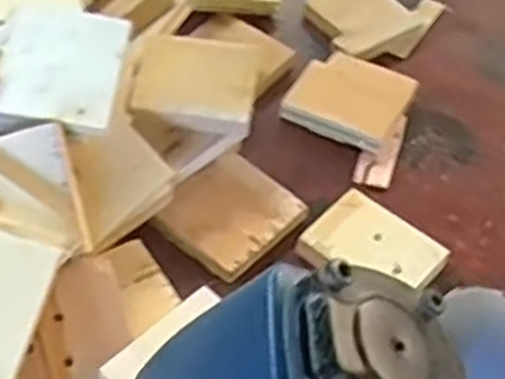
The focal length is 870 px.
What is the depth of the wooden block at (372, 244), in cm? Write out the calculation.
Edge pixels: (319, 216), (427, 286)
Physical span: about 9.8 cm
Apparent span = sqrt((427 - 319)^2 + (286 - 216)^2) = 129 px
Depth = focal length * physical span / apparent span = 870 * 9.8 / 129 = 66.1 cm
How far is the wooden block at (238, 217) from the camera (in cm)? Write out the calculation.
Edge pixels: (185, 180), (272, 250)
Physical span: about 8.7 cm
Apparent span = sqrt((272 - 185)^2 + (250 - 180)^2) = 112 px
Depth = focal length * physical span / apparent span = 870 * 8.7 / 112 = 67.6 cm
